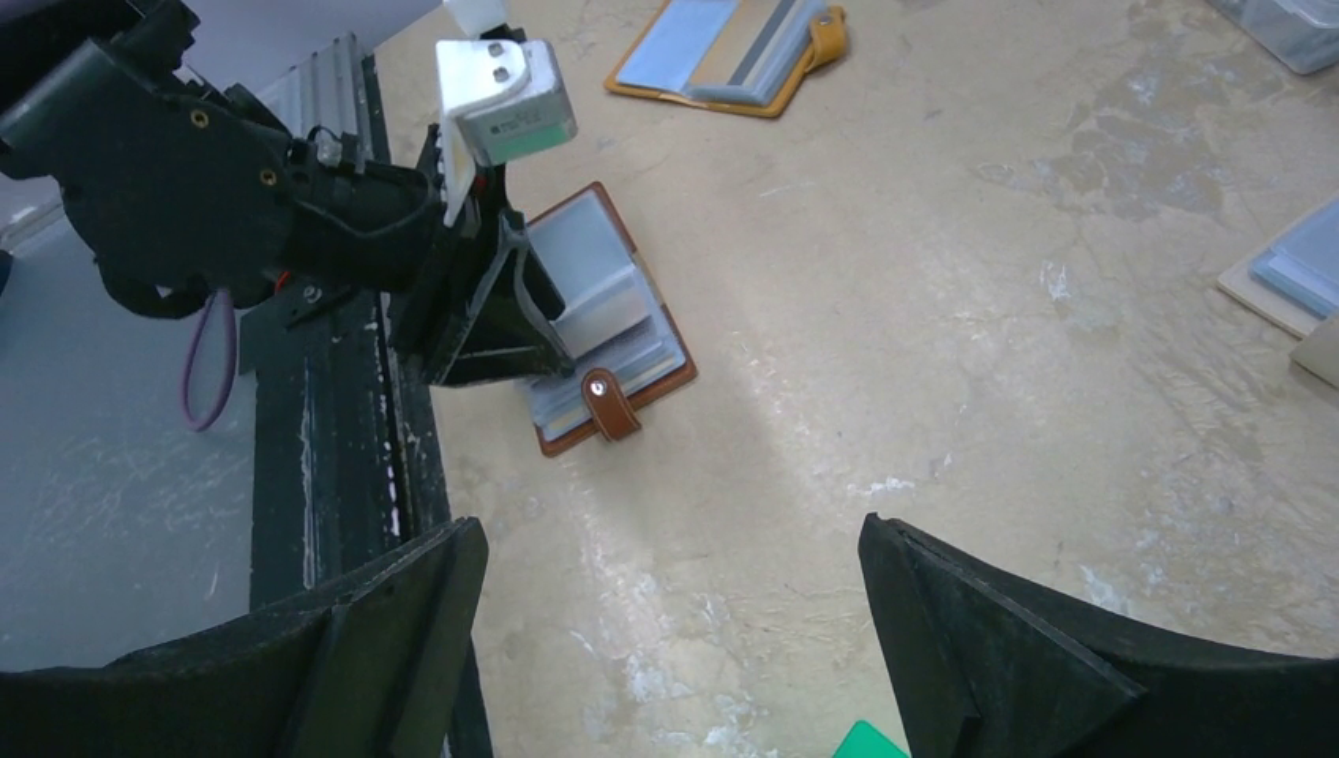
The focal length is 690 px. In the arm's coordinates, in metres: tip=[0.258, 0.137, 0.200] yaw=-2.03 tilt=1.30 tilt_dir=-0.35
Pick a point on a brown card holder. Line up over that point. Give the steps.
Brown card holder: at (616, 406)
Where the gripper would land: (826, 678)
Error right in the image ≈ -0.096 m
Error up in the image ≈ 0.143 m
Image right, in the arm's axes = (cos(yaw), sin(yaw)) = (cos(-2.03), sin(-2.03)) = (-0.443, -0.896)
Image up, in the arm's axes = (-sin(yaw), cos(yaw)) = (0.896, -0.443)
Move = error right × image right + error up × image up = -0.096 × (-0.443, -0.896) + 0.143 × (0.896, -0.443) = (0.171, 0.023) m
Target = tip + move = (0.258, 0.137) + (0.171, 0.023) = (0.429, 0.160) m
Length of the move = √(0.171² + 0.023²) = 0.173 m
Lined up already (within 0.02 m)? 0.173 ≥ 0.02, so no
